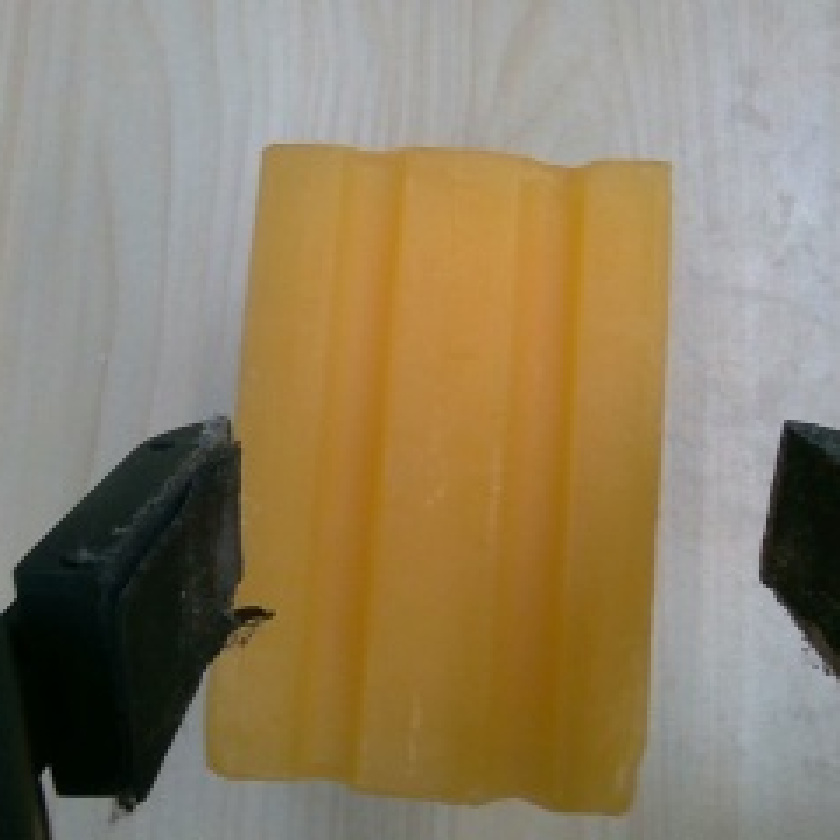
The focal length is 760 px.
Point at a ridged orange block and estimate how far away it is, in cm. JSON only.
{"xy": [449, 411], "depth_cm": 12.5}
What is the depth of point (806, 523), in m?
0.09
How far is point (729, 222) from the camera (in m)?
0.21
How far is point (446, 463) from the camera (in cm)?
12.4
